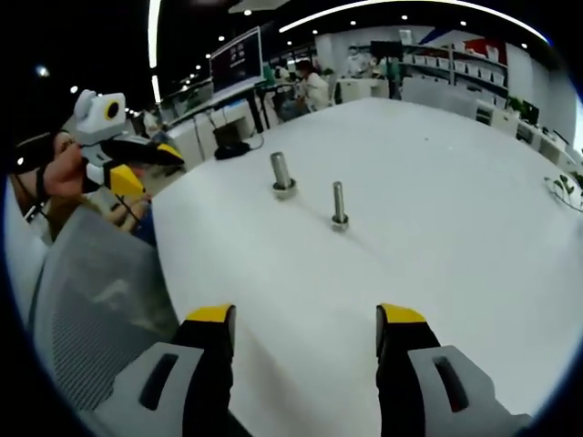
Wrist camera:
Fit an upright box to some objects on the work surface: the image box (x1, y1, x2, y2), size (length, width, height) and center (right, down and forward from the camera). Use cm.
1. silver metal bolt: [332, 181, 349, 230]; [1.5, 1.0, 5.8]; [5.1, -0.9, 20.1] cm

